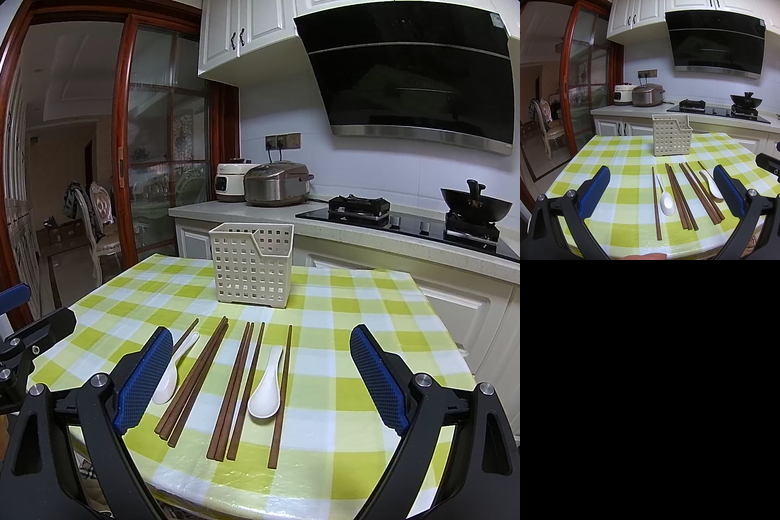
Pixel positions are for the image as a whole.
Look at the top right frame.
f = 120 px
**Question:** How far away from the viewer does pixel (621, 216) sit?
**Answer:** ~22.6 centimetres

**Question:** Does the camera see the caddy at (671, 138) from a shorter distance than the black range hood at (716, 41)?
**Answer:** Yes

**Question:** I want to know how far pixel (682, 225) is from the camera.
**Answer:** ~19.6 centimetres

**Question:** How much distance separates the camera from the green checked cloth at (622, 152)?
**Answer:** ~51.7 centimetres

